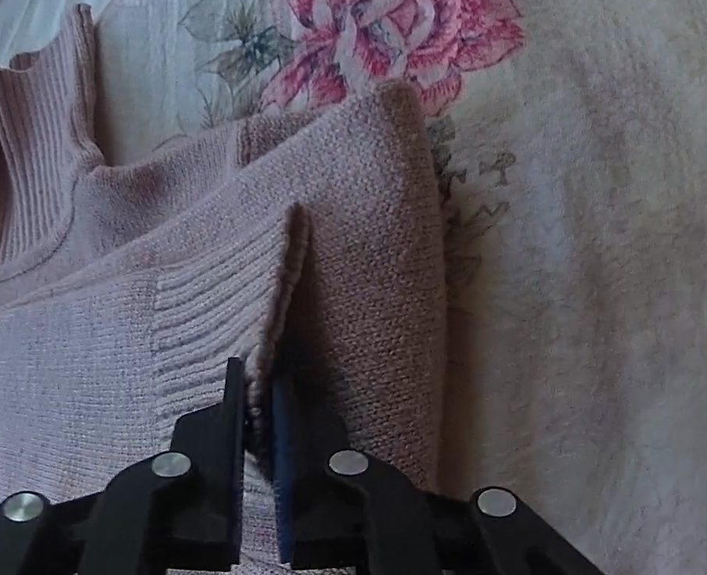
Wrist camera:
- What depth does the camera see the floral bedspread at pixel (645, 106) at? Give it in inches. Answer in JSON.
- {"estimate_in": 5.7}
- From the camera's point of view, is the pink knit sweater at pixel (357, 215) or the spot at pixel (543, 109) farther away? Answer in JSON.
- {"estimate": "spot at pixel (543, 109)"}
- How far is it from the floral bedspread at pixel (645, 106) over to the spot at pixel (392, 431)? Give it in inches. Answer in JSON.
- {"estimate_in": 5.6}
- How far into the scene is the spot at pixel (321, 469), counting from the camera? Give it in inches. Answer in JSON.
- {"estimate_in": 3.2}
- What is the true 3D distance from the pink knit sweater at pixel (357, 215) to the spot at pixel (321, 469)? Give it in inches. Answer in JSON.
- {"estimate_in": 2.9}
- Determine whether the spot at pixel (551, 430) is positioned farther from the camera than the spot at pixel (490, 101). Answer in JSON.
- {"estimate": false}
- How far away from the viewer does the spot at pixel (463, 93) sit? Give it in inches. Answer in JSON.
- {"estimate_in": 6.6}
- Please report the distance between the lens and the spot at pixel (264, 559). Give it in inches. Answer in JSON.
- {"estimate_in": 5.2}
